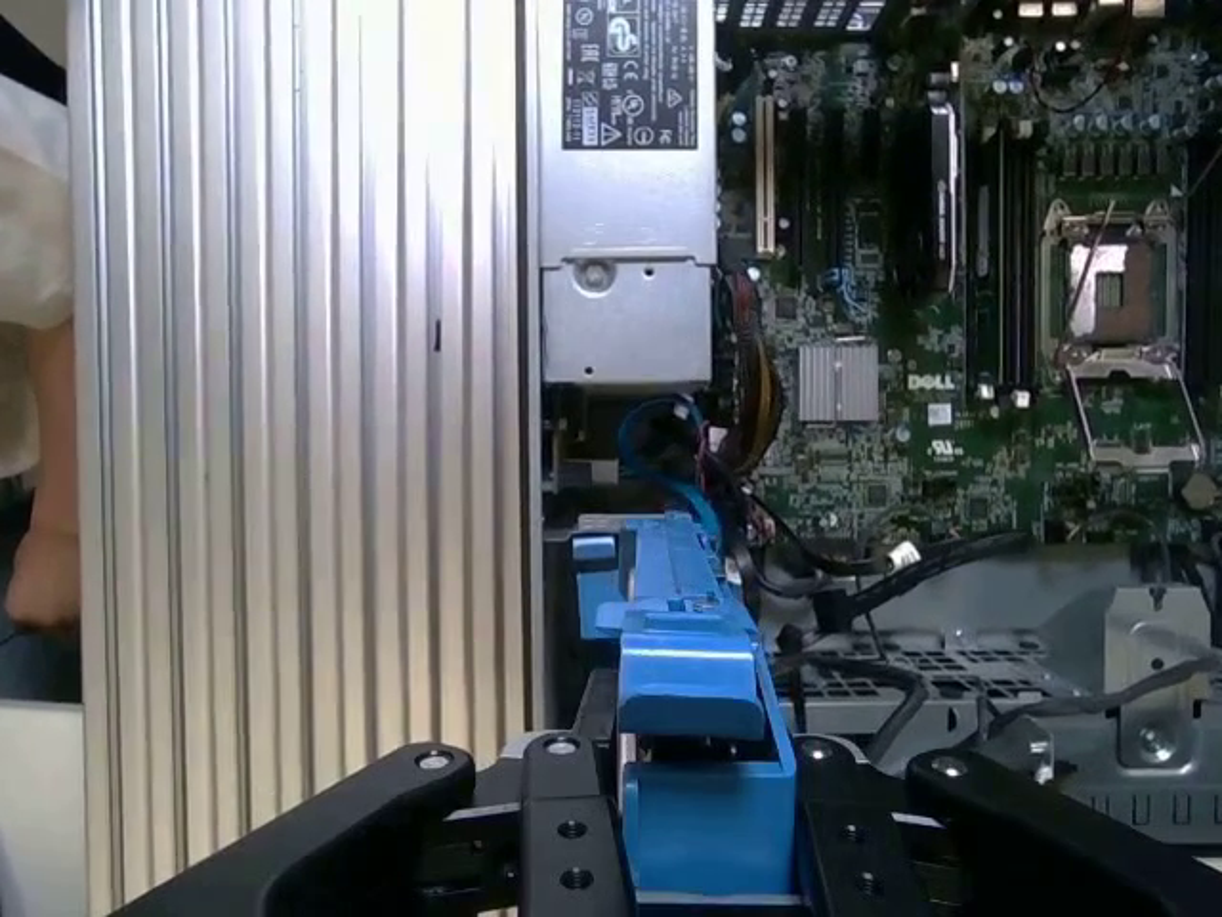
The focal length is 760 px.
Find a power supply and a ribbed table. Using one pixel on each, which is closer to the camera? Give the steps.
Power supply: at (619, 285), depth: about 27.9 cm
Ribbed table: at (285, 381), depth: about 44.4 cm
Comparison: 27.9 < 44.4
Closer to the camera: power supply
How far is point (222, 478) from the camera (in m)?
0.446
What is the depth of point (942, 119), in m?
0.344
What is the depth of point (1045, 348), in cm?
41.8
